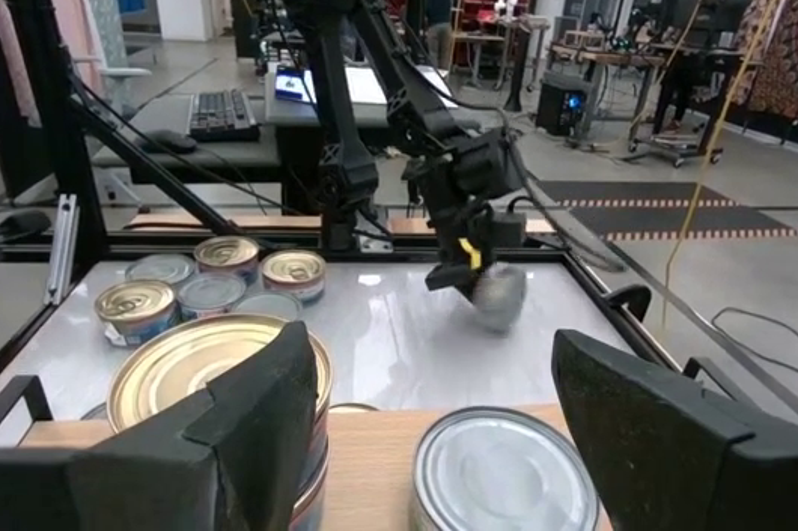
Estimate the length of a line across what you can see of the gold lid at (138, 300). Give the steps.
Actual size: about 8.6 cm
Opposite edges: (97, 300), (173, 300)
Apparent size = 173 - 97 = 76 px
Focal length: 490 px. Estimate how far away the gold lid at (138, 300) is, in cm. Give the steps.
Depth = focal length * actual size / apparent size = 490 * 8.6 / 76 = 55.4 cm
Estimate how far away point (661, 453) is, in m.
0.069
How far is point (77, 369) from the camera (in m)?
0.531
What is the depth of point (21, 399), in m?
0.254
